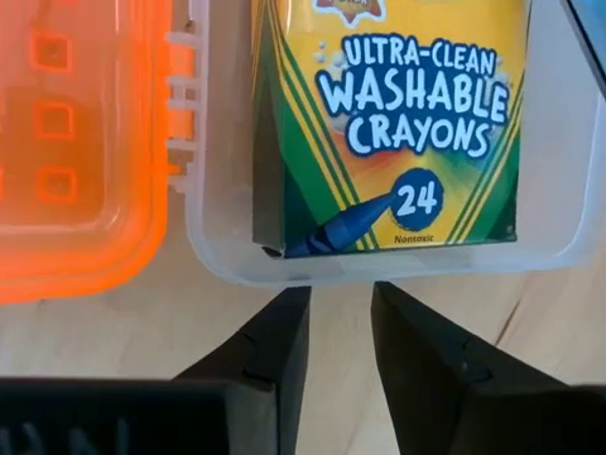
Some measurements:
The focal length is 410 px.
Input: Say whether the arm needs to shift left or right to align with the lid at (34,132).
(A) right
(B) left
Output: B
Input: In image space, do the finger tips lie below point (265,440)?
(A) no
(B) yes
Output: A
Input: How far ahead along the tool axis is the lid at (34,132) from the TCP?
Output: 0.009 m
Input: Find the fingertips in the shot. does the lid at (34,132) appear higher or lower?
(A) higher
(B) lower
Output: A
